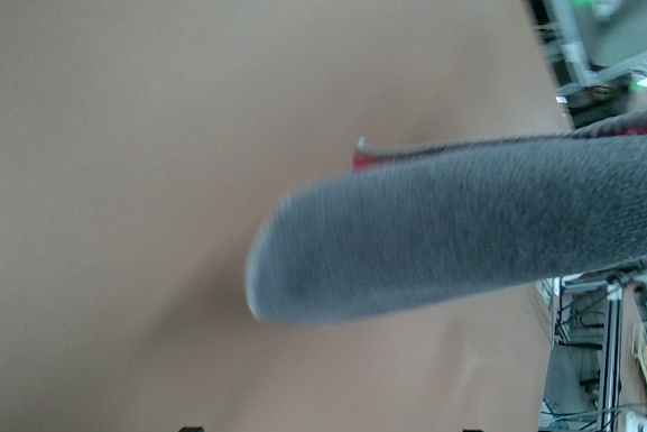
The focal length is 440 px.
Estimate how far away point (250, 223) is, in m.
0.434
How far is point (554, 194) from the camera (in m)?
0.198
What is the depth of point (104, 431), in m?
0.310
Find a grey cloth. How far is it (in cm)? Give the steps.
Position in the image: (415, 232)
Edges: (468, 146), (497, 287)
Size in pixels = sqrt((497 - 468)**2 + (287 - 146)**2) = 144 px
Actual size ~ 7.6 cm
Distance from the camera = focal length * actual size / size in pixels = 440 * 7.6 / 144 = 23.2 cm
